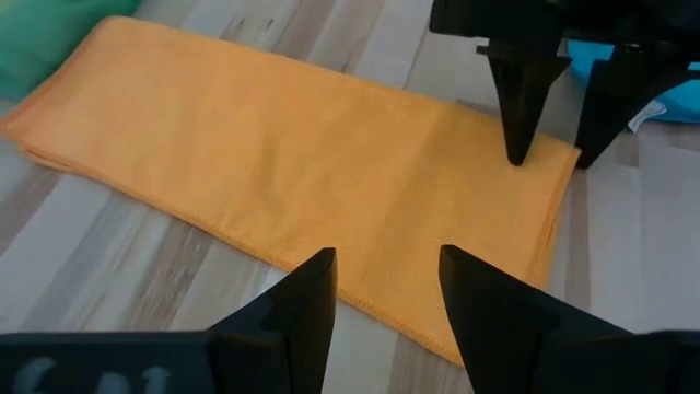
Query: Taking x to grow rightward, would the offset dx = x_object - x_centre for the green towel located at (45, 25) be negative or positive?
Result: negative
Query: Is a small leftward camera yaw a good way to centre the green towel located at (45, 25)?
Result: yes
